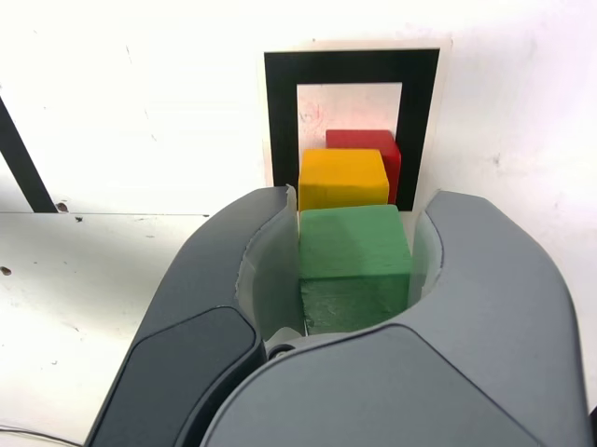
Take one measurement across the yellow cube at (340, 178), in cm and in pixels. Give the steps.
Physical span ≈ 4.0 cm
Opposite edges: (299, 180), (386, 176)
Apparent span = √((386 - 299)² + (180 - 176)²) = 87 px
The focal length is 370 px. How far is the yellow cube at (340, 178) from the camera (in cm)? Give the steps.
Distance from the camera = focal length × physical span / apparent span = 370 × 4.0 / 87 = 17.0 cm
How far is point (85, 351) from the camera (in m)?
0.379
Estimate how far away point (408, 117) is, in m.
0.221
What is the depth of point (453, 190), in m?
0.246
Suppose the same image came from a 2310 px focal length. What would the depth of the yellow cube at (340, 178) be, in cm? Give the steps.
Distance from the camera = focal length × physical span / apparent span = 2310 × 4.0 / 87 = 106.2 cm
